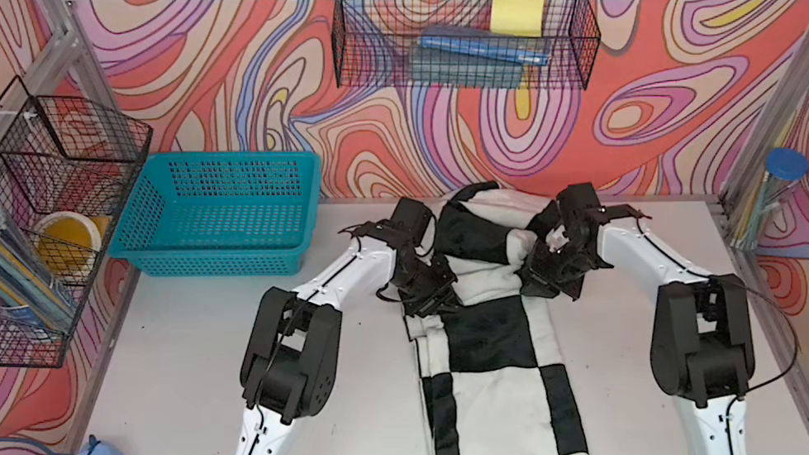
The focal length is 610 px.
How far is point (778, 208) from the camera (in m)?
1.100
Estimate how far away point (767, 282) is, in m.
1.154
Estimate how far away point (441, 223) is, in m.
1.127
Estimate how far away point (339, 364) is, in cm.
69.8
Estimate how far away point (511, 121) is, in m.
1.132
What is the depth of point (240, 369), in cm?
67.6
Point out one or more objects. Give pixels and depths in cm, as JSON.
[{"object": "teal plastic basket", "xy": [201, 214], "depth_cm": 120.9}, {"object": "clear tube of pencils", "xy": [784, 168], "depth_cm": 105.4}]
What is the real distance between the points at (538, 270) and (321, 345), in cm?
45.6
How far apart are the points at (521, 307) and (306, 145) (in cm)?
50.9
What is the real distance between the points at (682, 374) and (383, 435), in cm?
44.7
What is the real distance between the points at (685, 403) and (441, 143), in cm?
67.0
